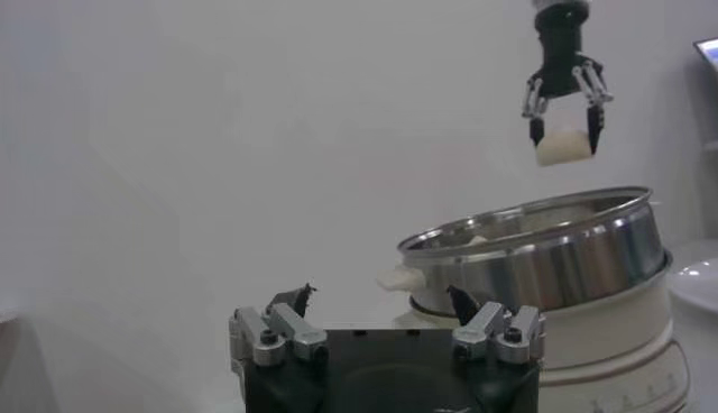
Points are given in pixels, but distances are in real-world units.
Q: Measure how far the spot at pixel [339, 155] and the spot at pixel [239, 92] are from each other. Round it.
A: 22 cm
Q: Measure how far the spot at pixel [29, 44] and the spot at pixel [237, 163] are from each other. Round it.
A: 39 cm
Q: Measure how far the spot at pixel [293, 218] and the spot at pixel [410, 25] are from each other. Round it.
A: 47 cm
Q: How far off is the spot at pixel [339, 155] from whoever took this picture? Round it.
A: 73 cm
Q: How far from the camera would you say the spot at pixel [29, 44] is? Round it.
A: 62 cm
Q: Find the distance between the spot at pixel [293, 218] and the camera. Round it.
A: 71 cm
